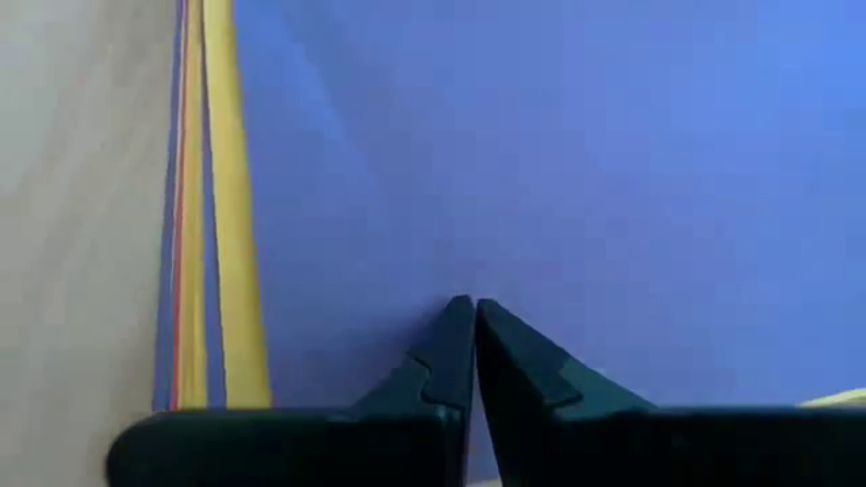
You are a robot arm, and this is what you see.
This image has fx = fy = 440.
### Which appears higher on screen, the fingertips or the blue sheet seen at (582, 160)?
the blue sheet seen at (582, 160)

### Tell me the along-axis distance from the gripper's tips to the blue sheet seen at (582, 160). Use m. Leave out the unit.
0.02

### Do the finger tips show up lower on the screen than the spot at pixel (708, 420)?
no

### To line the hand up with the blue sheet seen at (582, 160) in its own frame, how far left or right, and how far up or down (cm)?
3 right, 4 up

